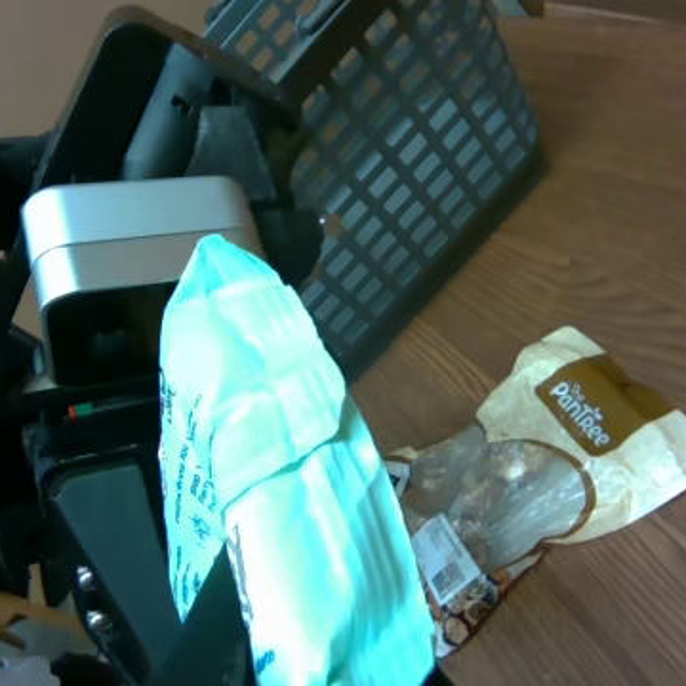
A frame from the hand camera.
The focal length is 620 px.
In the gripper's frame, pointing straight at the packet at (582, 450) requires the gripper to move down.
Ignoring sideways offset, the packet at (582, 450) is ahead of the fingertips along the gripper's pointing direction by 27.3 centimeters.
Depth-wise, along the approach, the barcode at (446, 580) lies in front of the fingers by 23.7 centimeters.
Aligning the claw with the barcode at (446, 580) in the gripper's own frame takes 8.2 centimeters right and 24.5 centimeters down.
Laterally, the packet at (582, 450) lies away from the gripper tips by 17.2 centimeters right.
